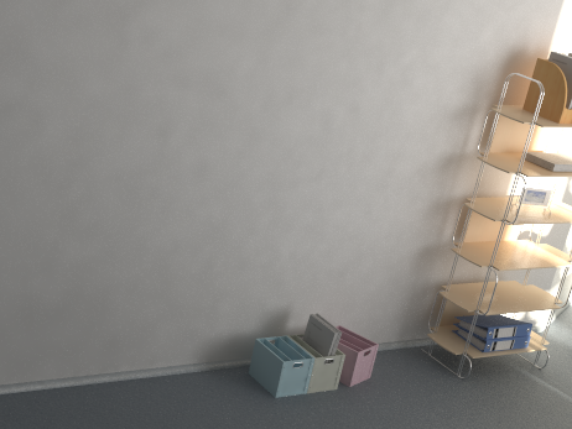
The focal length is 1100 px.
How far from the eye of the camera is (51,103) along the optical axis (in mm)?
4349

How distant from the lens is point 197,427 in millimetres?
4757

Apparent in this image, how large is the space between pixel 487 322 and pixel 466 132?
40.8 inches

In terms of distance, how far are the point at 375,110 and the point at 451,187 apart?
73cm

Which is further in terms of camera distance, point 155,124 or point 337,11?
point 337,11

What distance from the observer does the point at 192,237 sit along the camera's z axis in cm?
498

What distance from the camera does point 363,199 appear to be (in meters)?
5.48

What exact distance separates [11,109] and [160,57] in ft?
2.18

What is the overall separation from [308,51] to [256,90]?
301mm

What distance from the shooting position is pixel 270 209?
204 inches

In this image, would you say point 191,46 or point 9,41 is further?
point 191,46

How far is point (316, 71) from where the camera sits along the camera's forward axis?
5.02 meters

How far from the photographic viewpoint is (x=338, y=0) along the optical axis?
4.95 metres

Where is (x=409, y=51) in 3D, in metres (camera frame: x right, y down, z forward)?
(0.57, -0.76, 5.29)

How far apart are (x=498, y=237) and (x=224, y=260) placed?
4.63 feet

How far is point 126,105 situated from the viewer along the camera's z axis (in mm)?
4544

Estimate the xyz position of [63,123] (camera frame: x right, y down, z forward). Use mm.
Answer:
(-894, -369, 4411)

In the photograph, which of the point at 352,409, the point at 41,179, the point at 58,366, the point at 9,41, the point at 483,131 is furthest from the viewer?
the point at 483,131

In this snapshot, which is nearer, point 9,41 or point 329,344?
point 9,41

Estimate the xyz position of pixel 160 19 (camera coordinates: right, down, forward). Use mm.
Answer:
(-509, -786, 4489)

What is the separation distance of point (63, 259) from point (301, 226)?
48.5 inches

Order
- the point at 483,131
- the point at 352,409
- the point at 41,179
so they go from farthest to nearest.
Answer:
the point at 483,131 > the point at 352,409 > the point at 41,179

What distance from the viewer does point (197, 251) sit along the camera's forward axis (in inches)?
198
